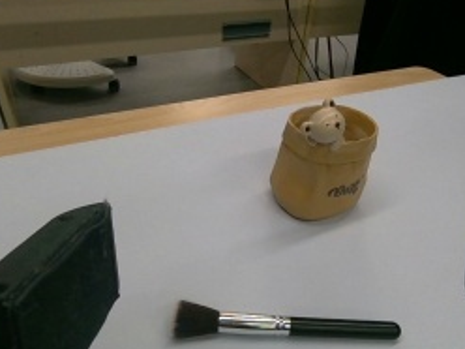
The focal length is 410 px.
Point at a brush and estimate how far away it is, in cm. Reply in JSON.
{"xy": [201, 321], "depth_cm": 25.6}
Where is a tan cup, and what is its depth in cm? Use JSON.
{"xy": [319, 173], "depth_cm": 32.5}
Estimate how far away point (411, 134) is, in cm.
50.0
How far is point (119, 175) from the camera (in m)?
0.390
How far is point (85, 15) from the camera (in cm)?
130.5
